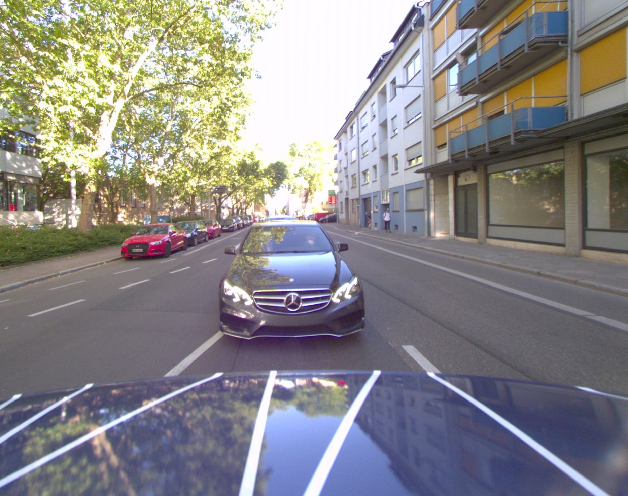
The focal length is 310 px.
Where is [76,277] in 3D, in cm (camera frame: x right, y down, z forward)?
(-745, 95, 881)

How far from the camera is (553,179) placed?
14.0 meters

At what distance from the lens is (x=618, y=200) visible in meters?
14.4

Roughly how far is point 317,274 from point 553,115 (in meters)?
9.87

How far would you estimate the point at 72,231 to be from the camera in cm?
1336

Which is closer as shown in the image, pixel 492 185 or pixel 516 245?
pixel 516 245

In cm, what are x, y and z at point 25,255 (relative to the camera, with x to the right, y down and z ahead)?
(-1009, 30, 951)

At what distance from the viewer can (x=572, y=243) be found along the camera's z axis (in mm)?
10181

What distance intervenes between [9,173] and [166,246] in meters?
21.5

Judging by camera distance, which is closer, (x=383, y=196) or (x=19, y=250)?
(x=19, y=250)

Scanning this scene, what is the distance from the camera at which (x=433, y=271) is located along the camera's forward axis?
9574 millimetres

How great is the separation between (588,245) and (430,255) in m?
4.64

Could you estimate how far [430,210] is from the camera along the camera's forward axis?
60.2ft

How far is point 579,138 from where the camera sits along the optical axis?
31.4 ft

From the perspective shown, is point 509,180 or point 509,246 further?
point 509,180

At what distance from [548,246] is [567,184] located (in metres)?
2.07

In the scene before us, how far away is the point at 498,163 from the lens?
12774mm

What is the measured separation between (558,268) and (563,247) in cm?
182

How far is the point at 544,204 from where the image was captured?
554 inches

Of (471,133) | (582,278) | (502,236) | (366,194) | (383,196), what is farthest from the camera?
(366,194)

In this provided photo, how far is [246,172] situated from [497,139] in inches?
1217

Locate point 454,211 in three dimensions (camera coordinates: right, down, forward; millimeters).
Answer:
(6718, -1895, 15985)

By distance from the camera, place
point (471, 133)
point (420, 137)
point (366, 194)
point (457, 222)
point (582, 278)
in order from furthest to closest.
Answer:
point (366, 194)
point (420, 137)
point (457, 222)
point (471, 133)
point (582, 278)
